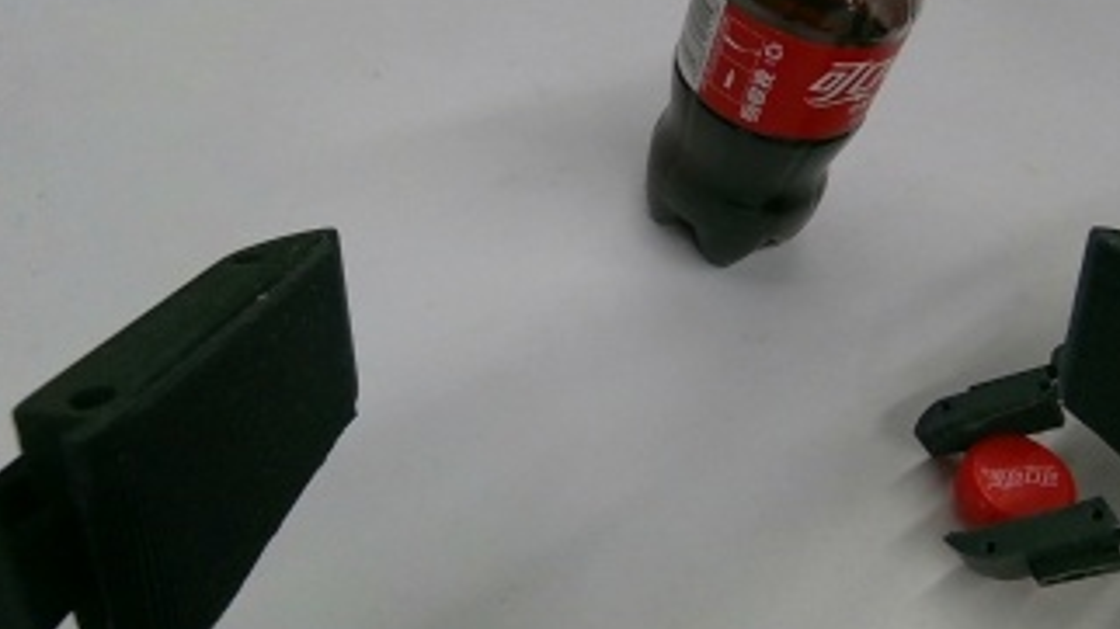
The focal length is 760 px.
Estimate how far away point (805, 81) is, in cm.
20.0
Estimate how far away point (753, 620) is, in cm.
19.5
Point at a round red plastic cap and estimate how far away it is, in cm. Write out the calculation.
Pixel: (1013, 481)
Edges: (956, 489), (1064, 462)
Size in the image = sqrt((1064 - 956)**2 + (489 - 462)**2) = 111 px
Physical size ~ 3.1 cm
Depth = focal length * physical size / size in the image = 760 * 3.1 / 111 = 21.2 cm
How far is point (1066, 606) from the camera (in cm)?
21.4
